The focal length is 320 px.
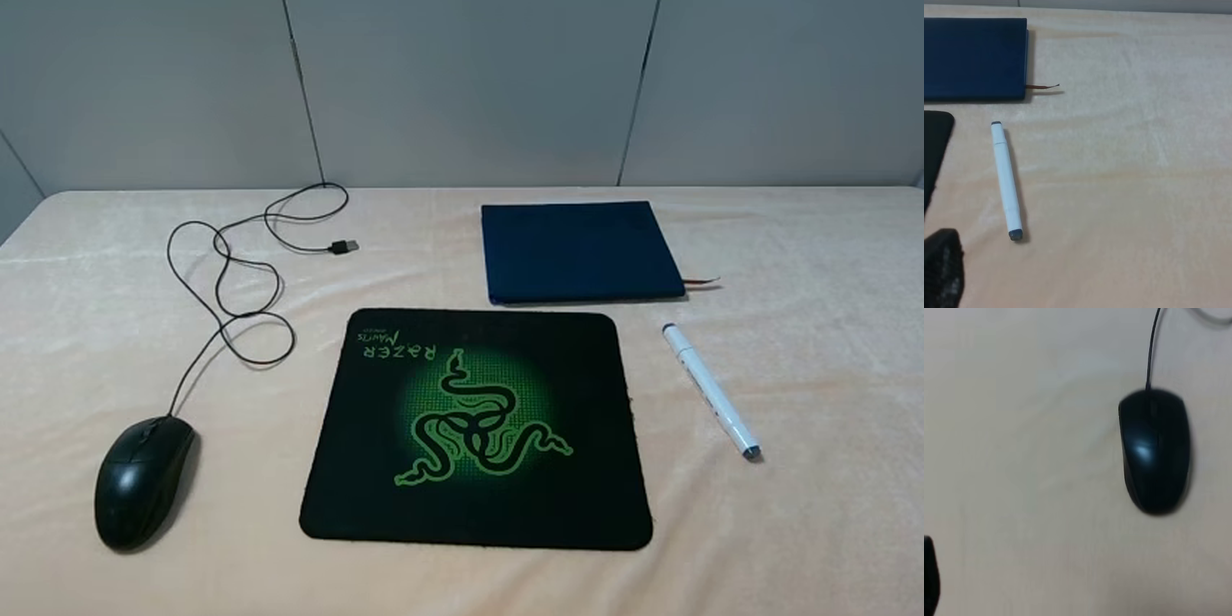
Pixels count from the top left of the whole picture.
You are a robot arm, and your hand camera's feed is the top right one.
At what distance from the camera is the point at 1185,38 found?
0.539m

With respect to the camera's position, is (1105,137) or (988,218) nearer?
(988,218)

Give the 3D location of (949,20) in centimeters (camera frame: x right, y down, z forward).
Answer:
(-20.4, -21.4, 52.5)

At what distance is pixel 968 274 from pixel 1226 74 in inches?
17.49

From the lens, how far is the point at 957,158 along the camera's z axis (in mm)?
385

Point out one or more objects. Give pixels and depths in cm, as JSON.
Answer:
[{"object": "notebook", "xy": [957, 57], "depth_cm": 47.4}, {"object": "pen", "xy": [1007, 190], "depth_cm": 35.0}]

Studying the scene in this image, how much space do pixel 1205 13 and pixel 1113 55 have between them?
8.79 inches

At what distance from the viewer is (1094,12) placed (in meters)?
0.573

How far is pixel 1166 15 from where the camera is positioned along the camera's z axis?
1.896 ft

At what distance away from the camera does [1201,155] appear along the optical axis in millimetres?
392

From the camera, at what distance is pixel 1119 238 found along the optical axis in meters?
0.327

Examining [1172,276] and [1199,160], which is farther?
[1199,160]

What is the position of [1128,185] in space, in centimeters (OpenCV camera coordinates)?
(5.7, 3.6, 36.4)

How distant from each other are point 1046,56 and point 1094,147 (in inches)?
7.57

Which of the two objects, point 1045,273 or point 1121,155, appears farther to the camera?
point 1121,155

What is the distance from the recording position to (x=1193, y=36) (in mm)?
545

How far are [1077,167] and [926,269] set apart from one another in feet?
0.967

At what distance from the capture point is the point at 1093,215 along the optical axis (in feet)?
1.122
